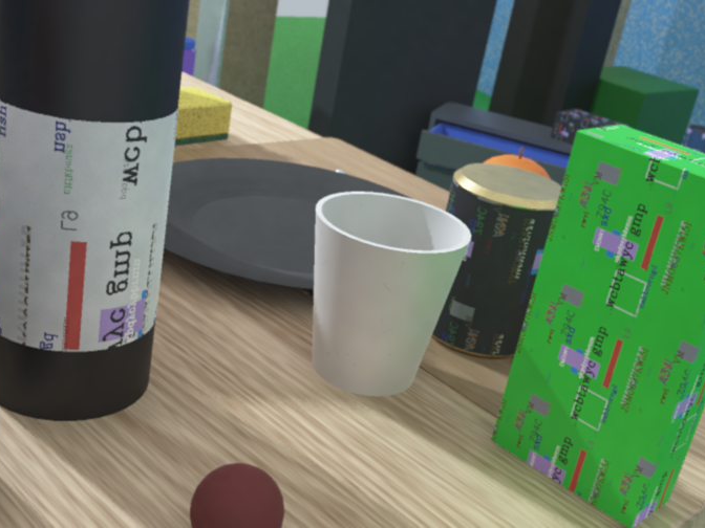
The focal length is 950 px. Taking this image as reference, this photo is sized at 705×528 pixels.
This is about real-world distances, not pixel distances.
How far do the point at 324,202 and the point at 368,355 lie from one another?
9.1cm

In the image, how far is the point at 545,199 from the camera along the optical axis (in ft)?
1.881

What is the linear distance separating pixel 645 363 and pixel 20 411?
0.997 ft

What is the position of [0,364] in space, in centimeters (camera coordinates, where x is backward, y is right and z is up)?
(-46.4, -17.2, -4.9)

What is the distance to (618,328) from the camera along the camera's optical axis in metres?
0.455

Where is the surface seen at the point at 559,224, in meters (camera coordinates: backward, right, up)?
(-0.468, 0.102, 0.019)

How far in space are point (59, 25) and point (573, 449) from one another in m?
0.317

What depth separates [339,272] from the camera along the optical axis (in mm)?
514

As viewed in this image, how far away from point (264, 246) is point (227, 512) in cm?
34.2

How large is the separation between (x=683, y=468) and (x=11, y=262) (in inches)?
14.75

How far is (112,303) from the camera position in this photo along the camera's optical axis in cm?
45.5

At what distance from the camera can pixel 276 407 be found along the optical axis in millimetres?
517

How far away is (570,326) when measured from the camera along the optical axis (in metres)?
0.474

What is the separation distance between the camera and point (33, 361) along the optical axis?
0.456 metres

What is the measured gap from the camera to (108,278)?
44.7 centimetres

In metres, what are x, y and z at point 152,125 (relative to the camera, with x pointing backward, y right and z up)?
(-0.430, -0.091, 0.063)

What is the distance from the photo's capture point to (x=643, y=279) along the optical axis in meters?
0.442
